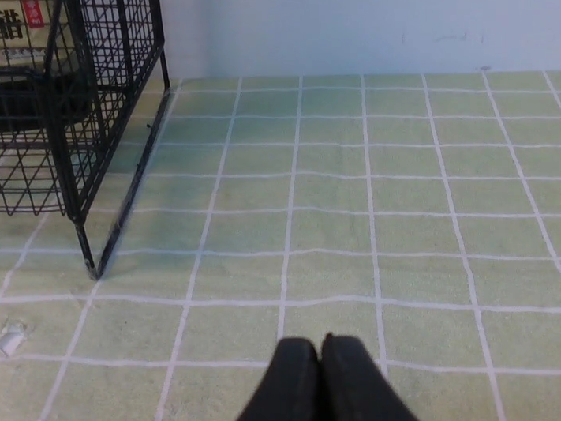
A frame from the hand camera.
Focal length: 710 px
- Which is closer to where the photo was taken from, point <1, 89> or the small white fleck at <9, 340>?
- the small white fleck at <9, 340>
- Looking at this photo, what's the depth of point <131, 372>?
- 329 mm
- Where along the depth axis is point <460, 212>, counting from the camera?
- 431 mm
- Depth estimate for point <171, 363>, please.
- 333 mm
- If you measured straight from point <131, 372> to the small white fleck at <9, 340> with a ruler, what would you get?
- 65 mm
